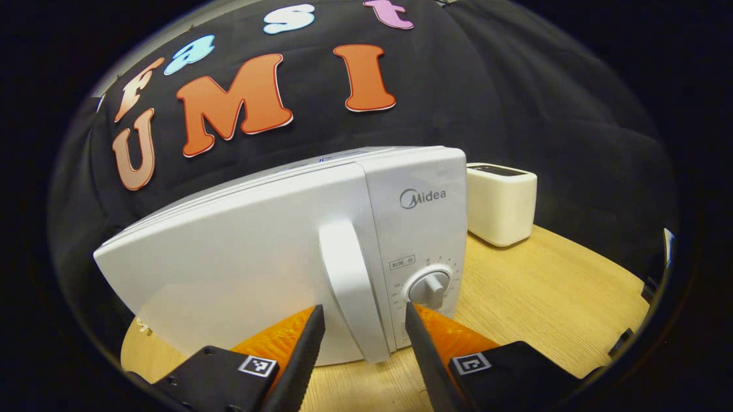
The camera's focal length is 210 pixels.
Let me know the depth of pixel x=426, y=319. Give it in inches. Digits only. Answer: 4.3
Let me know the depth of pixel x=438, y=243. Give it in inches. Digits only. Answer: 5.4
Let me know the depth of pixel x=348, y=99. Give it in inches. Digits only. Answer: 21.6
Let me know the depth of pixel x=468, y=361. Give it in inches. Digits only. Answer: 2.2
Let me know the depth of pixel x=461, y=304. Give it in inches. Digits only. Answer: 9.5
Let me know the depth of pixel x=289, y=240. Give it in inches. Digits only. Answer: 4.5
